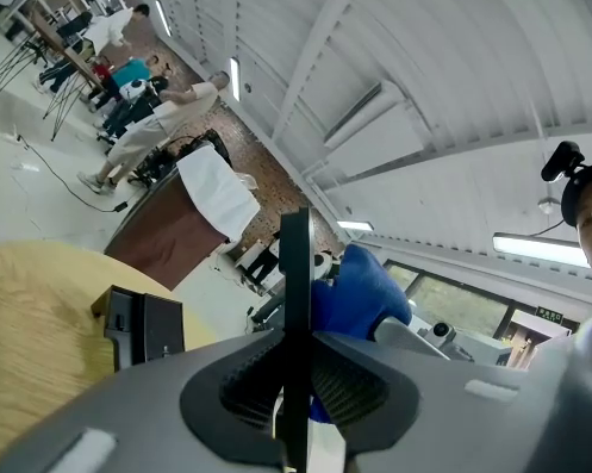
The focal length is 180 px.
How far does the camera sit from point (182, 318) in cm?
24.1

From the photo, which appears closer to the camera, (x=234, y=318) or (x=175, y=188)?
(x=175, y=188)

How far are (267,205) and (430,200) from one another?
343.4cm

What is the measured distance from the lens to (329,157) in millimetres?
2854

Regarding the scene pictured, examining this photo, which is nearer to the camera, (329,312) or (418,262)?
(329,312)

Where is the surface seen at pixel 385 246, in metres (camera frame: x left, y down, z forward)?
(-1.988, 0.200, 3.755)

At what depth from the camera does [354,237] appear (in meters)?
4.919

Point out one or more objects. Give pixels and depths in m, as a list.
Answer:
- handset (296, 285): 0.109 m

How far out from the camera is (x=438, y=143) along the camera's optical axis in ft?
5.034

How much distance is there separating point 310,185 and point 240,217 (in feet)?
13.054

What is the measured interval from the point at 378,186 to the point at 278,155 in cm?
271.5

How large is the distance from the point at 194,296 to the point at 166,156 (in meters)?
2.142

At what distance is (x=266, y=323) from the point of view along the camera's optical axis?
2.440m

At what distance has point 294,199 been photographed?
4.651 m

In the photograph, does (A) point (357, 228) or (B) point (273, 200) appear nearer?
(A) point (357, 228)

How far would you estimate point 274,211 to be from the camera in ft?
14.674

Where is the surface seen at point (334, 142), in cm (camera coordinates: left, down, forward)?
(-57.3, -142.5, 252.8)

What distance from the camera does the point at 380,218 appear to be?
357.8cm
